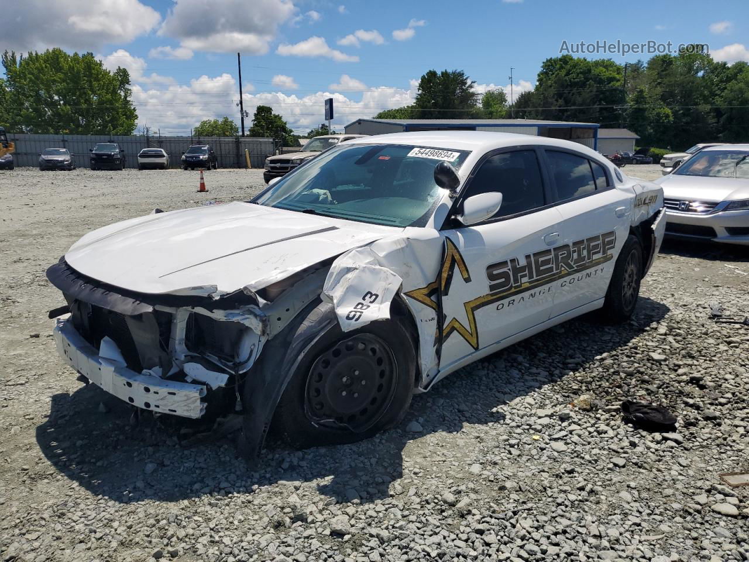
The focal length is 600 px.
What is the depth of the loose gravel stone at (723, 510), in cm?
281.1
